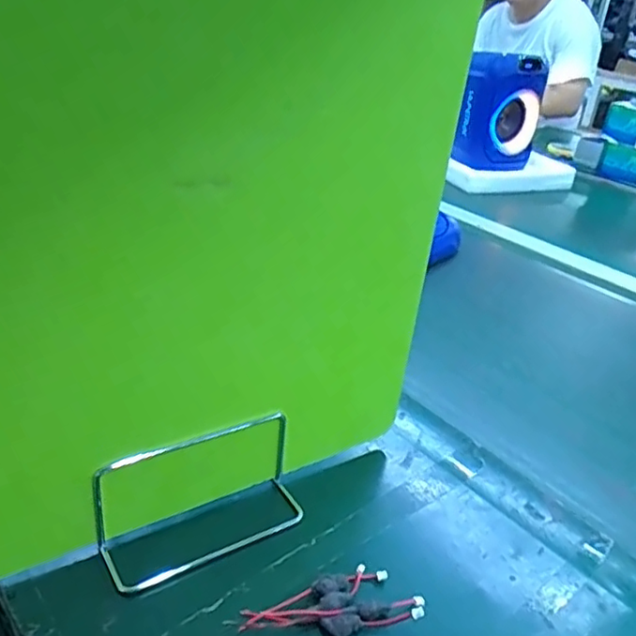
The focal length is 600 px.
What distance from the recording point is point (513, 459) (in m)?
0.566

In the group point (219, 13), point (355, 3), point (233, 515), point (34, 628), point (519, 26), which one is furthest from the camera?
point (519, 26)

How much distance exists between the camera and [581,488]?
0.546m

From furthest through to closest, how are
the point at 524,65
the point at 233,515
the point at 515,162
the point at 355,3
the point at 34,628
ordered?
1. the point at 515,162
2. the point at 524,65
3. the point at 233,515
4. the point at 34,628
5. the point at 355,3

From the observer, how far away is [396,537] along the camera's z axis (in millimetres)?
470

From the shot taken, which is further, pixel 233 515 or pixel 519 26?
pixel 519 26

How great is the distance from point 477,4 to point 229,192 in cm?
19.9

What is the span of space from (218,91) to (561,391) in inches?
22.03

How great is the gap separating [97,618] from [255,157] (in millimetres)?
307

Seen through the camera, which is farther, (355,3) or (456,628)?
(456,628)

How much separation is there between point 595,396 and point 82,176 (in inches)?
24.18

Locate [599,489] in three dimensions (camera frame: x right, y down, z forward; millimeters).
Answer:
(258, 157, 546)

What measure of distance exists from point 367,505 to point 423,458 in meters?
0.083

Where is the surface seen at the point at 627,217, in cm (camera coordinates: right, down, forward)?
(67.0, -21.8, 129.5)

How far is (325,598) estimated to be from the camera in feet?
1.328

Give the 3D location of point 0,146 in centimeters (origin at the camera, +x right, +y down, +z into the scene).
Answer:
(-10.2, -5.5, 19.2)

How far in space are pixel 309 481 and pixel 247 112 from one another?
0.332 meters

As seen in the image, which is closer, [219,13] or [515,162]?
[219,13]

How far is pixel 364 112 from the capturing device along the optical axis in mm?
369

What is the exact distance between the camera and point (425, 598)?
0.423 m

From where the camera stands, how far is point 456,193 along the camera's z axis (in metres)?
1.192

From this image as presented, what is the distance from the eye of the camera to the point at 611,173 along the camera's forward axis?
1282 millimetres

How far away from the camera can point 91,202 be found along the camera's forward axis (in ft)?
0.908
